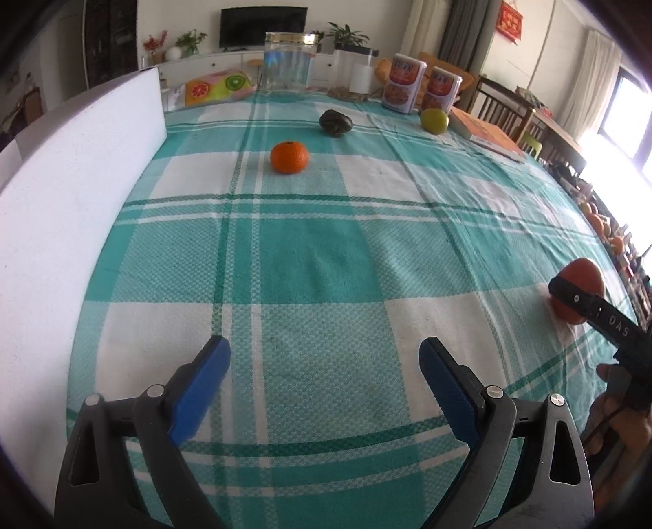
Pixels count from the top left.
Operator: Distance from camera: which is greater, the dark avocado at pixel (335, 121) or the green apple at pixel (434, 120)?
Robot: the green apple
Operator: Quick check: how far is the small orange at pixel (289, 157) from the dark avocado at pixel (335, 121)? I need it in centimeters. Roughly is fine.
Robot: 11 cm
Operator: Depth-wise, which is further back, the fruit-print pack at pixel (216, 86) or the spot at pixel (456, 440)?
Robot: the fruit-print pack at pixel (216, 86)
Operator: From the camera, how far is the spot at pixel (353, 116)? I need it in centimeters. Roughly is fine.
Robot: 34 cm
